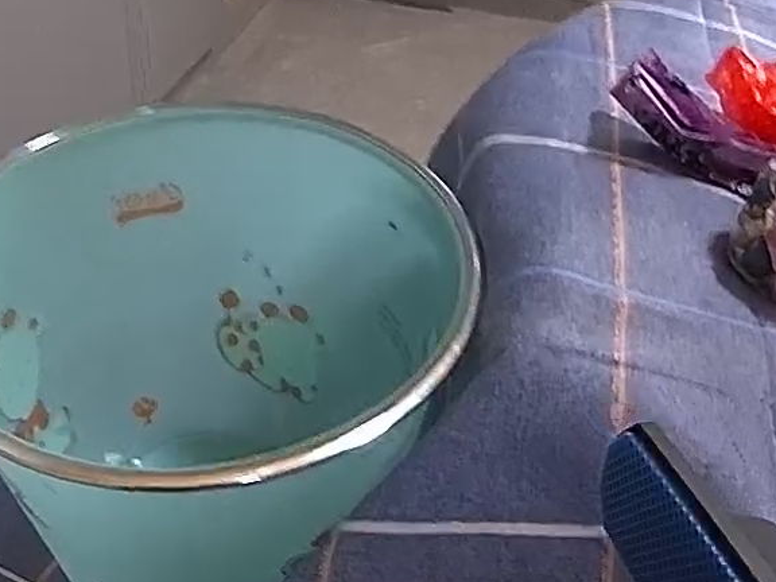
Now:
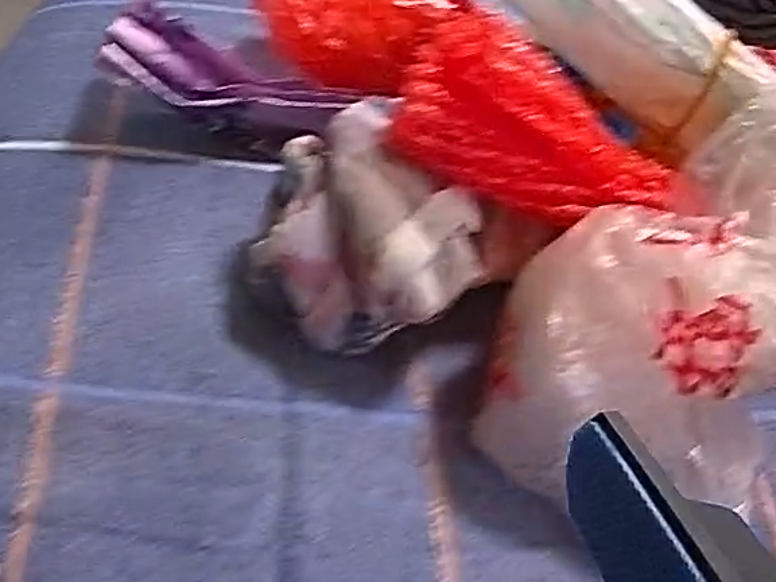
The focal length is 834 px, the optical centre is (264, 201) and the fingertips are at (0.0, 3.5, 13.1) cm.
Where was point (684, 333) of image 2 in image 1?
out of view
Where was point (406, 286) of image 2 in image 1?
out of view
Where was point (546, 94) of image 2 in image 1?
out of view
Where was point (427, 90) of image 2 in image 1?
out of view
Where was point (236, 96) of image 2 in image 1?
[712, 135]
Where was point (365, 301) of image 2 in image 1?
out of view
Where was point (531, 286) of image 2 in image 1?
out of view
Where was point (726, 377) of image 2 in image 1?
out of view
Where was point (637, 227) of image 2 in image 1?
out of view
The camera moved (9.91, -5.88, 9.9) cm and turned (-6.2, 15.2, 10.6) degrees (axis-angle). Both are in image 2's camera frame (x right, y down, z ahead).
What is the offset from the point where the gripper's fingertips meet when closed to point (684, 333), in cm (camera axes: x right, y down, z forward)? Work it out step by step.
In image 1: out of view, so can't triangulate
Depth: about 14.1 cm
Right of the camera: about 7.9 cm
Down from the camera: about 2.5 cm
From the fingertips = (right, down, depth) - fingertips = (7.9, 2.5, 14.1) - (0.0, 3.5, 13.1) = (7.9, -1.0, 1.0) cm
Is that point where the fingertips would close? no
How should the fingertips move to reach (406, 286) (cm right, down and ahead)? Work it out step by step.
In image 1: out of view, so can't triangulate
Depth: about 17.7 cm
Right of the camera = (x - centre x) * depth / focal length = (406 - 264) * 17.7 / 834 = 3.0 cm
Down from the camera = (y - centre y) * depth / focal length = (286 - 201) * 17.7 / 834 = 1.8 cm
From the fingertips = (right, down, depth) - fingertips = (3.0, 1.8, 17.7) - (0.0, 3.5, 13.1) = (3.0, -1.7, 4.6) cm
Is that point where the fingertips would close? no
